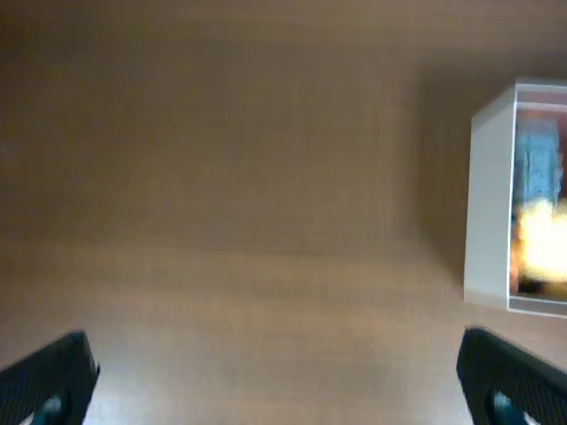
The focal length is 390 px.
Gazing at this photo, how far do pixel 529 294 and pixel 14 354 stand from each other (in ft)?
1.82

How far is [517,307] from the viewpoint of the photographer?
33.3 centimetres

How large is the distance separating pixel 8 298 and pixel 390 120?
486mm

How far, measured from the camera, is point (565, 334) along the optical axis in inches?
15.88

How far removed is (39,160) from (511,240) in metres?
0.52

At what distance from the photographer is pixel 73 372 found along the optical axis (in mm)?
85

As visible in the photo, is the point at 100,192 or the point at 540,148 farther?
the point at 100,192

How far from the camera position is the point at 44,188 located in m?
0.45

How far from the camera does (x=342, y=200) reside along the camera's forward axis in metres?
0.43

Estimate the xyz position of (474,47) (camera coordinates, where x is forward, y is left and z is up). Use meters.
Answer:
(0.436, -0.217, 0.187)

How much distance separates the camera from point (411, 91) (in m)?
0.44

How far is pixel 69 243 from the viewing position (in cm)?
44.3

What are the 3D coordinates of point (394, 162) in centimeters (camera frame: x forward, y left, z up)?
(43.0, -12.4, 5.6)

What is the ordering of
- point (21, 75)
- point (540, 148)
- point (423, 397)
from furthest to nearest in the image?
point (21, 75), point (423, 397), point (540, 148)

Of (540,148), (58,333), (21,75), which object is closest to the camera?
(540,148)

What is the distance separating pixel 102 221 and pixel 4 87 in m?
0.21

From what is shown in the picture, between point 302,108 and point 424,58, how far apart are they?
0.15 m

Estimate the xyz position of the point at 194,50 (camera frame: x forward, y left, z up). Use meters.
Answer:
(0.454, 0.105, 0.192)

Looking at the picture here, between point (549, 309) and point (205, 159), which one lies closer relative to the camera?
point (549, 309)

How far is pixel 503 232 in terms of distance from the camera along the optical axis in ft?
1.07

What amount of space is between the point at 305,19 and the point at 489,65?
0.708 ft

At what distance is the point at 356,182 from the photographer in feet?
1.41

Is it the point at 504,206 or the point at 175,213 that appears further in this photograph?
the point at 175,213
